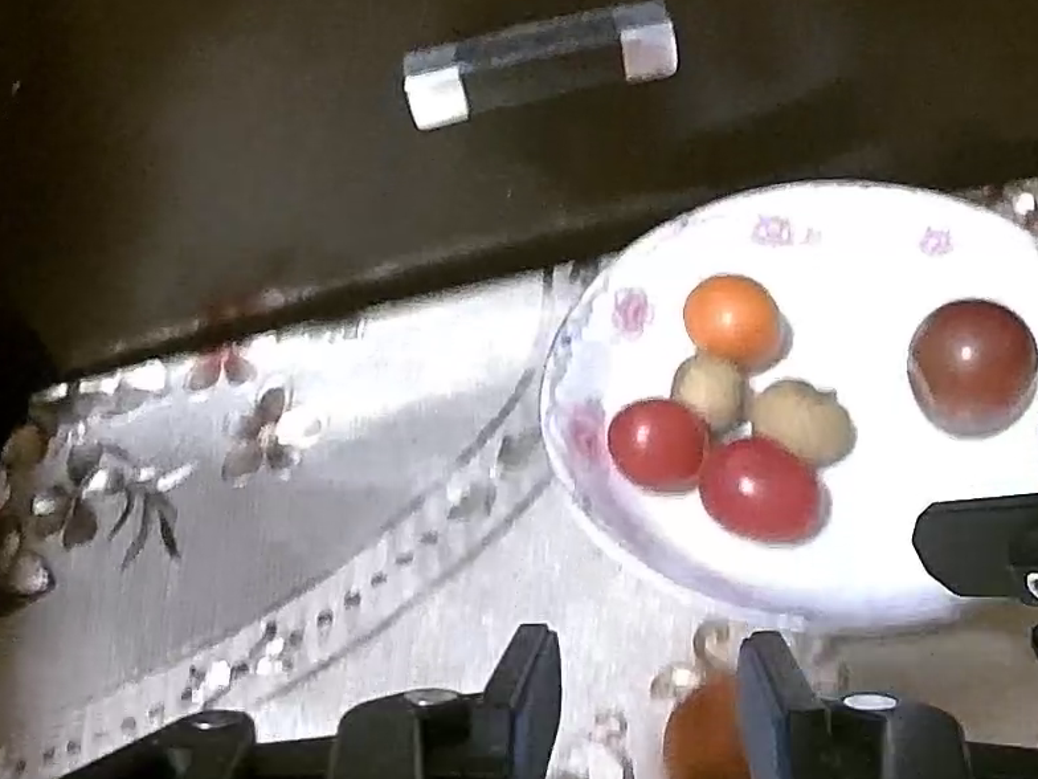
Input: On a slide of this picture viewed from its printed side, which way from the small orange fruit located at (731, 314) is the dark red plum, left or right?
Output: Right
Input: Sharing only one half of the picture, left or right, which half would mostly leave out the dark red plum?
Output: Left
